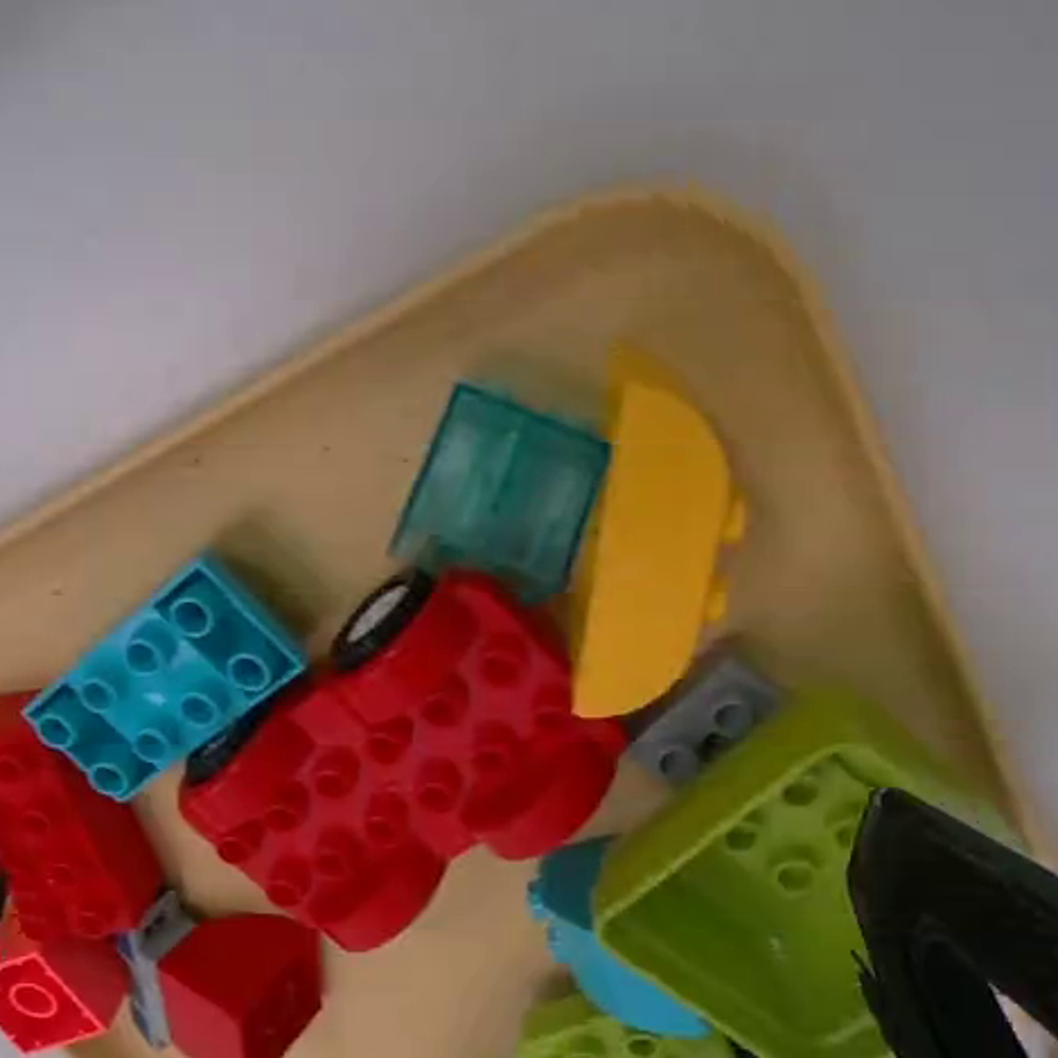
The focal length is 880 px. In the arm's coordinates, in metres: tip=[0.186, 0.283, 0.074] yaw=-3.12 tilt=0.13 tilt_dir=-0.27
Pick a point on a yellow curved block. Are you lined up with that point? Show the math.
Yellow curved block: pixel (655, 540)
Where the gripper would land: (473, 534)
Gap right in the picture ≈ 0.033 m
Gap up in the picture ≈ 0.004 m
Picture right, in the arm's axes = (cos(yaw), sin(yaw)) = (cos(-3.12), sin(-3.12)) = (-1.000, -0.022)
Picture up, in the arm's axes = (-sin(yaw), cos(yaw)) = (0.022, -1.000)
Move = gap right × picture right + gap up × picture up = 0.033 × (-1.000, -0.022) + 0.004 × (0.022, -1.000) = (-0.033, -0.005) m
New position = tip + move = (0.186, 0.283) + (-0.033, -0.005) = (0.153, 0.278) m
Distance to move = √((-0.033)² + (-0.005)²) = 0.033 m
Lined up (within 0.02 m)? 0.033 ≥ 0.02, so no
